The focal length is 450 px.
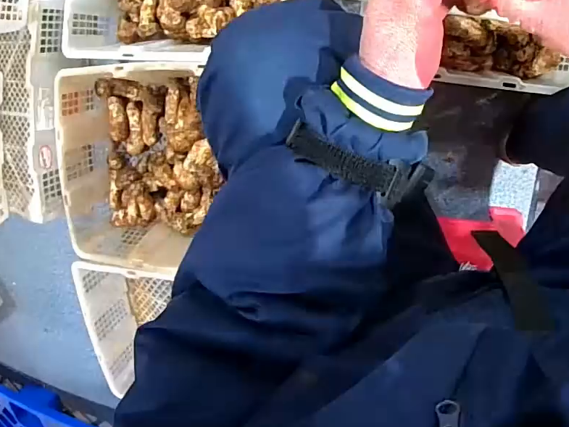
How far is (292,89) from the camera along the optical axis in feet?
1.083

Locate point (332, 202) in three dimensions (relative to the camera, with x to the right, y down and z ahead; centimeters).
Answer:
(3.0, -0.7, 27.8)

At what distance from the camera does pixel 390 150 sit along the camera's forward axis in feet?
0.941

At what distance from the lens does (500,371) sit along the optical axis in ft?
0.659

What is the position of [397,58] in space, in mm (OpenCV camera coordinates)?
(71, -101, 270)

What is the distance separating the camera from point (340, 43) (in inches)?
13.48

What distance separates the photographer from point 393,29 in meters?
0.265

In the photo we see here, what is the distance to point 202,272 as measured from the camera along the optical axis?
0.320 metres

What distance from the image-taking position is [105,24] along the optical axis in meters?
0.792

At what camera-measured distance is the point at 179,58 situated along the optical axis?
690 millimetres

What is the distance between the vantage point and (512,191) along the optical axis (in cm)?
77.6
